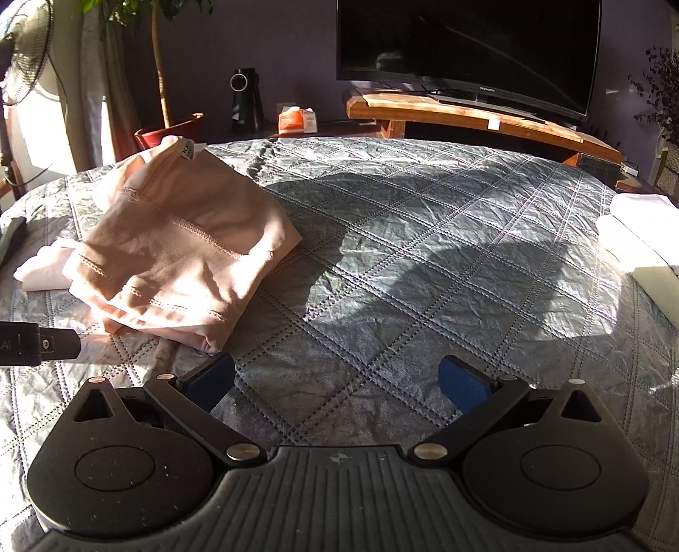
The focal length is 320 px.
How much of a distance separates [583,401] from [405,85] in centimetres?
129.6

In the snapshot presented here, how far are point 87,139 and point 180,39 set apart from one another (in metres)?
0.56

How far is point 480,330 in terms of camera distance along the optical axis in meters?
0.18

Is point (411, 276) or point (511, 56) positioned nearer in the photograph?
point (411, 276)

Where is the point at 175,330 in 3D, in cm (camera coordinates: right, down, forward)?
(-9.2, 2.6, 16.2)

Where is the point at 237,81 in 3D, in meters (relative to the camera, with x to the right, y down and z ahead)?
(-0.356, -0.715, 0.910)

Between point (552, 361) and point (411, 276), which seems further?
point (411, 276)

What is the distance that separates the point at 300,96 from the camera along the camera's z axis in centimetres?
111.8

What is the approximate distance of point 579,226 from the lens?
294 millimetres

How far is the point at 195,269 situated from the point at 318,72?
1202mm

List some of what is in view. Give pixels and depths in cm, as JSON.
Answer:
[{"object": "pink garment", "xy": [178, 254], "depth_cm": 19.4}]

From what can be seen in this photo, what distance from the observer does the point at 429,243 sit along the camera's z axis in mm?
249

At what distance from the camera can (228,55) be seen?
973 millimetres

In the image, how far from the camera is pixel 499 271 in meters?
0.22

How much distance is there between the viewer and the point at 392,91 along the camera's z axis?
3.327 feet

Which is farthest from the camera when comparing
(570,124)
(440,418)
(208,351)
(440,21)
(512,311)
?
(570,124)

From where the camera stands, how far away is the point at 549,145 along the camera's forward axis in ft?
3.03

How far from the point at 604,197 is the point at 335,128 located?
0.90 meters
